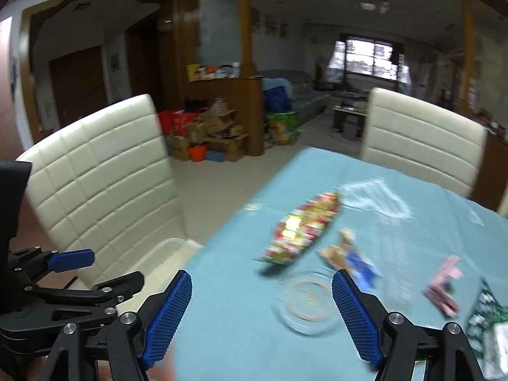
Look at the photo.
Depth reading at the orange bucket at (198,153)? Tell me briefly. The orange bucket at (198,153) is at a depth of 225.9cm.
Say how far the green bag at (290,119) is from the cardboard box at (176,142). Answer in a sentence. The segment joining the green bag at (290,119) and the cardboard box at (176,142) has a length of 134.8cm.
